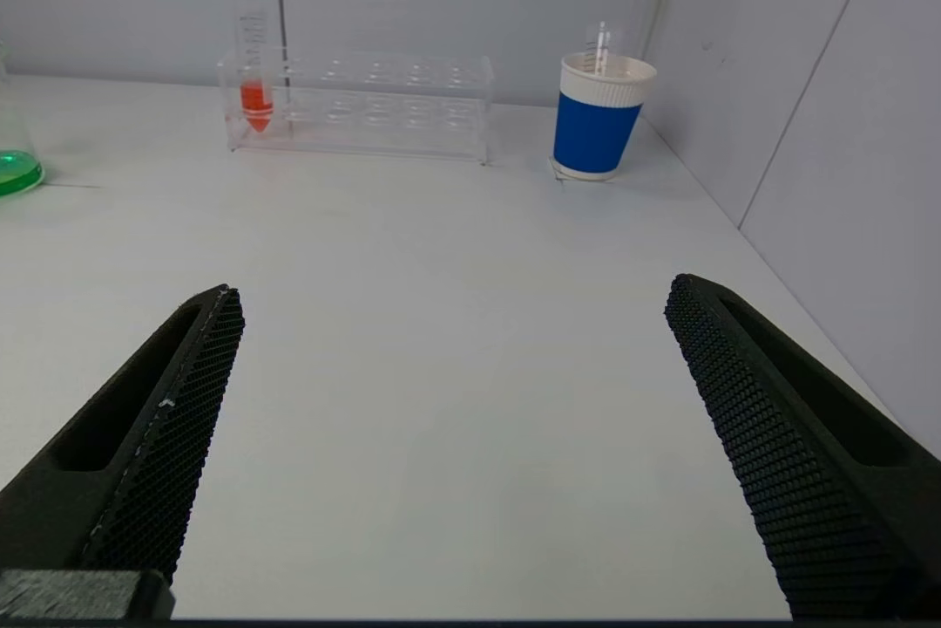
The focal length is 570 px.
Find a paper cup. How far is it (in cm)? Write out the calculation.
Pixel: (602, 98)
Opposite edges: (598, 180), (610, 56)
Size in pixels = √((610 − 598)² + (180 − 56)²) = 125 px
Actual size ≈ 10.8 cm
Distance from the camera = focal length × actual size ÷ size in pixels = 570 × 10.8 ÷ 125 = 49.2 cm
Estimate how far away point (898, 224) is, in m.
0.30
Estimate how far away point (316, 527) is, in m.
0.23
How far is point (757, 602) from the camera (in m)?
0.21
